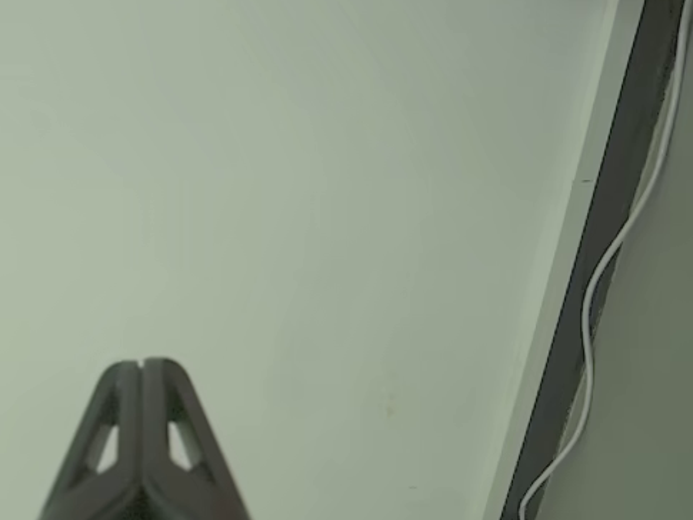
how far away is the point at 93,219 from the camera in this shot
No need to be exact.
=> Around 58 cm
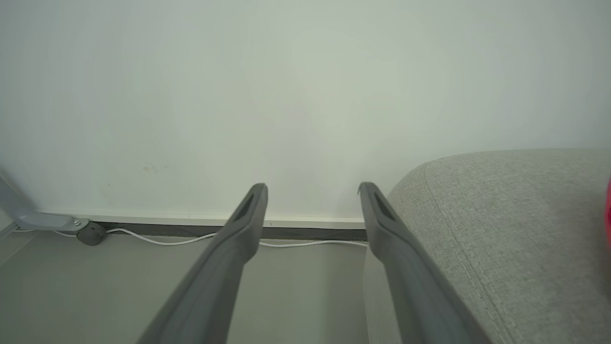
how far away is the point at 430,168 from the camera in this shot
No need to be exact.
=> Around 24 cm
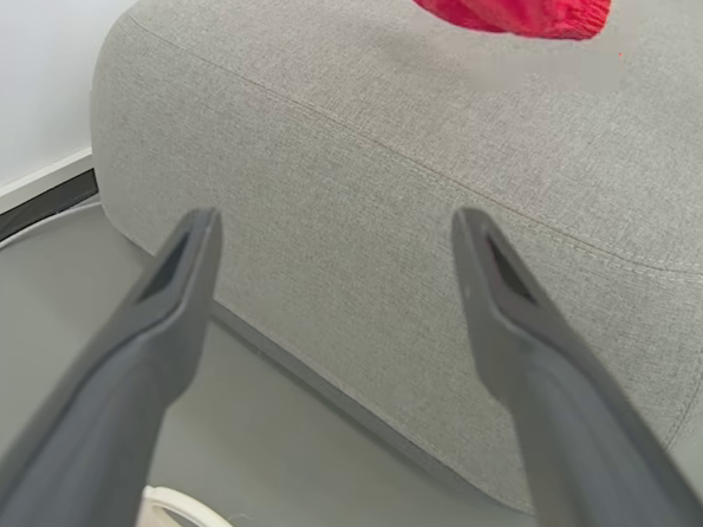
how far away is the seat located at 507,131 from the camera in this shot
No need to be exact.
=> Around 35 cm
